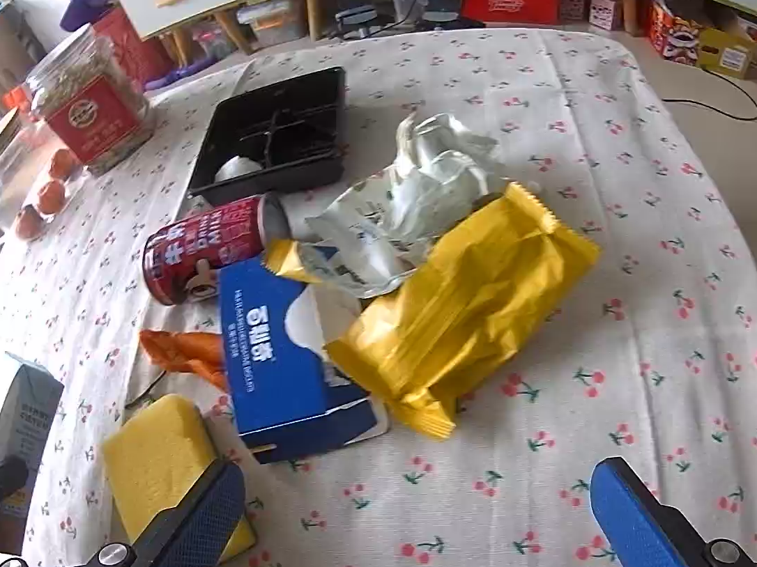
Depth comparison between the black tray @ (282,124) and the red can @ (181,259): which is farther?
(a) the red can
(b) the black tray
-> b
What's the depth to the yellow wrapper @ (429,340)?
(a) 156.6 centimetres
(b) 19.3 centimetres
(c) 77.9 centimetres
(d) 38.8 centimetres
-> b
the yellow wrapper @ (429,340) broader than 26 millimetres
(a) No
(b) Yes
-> b
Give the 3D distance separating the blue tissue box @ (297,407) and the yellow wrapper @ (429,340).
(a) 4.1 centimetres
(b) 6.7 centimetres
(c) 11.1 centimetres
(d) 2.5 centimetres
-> b
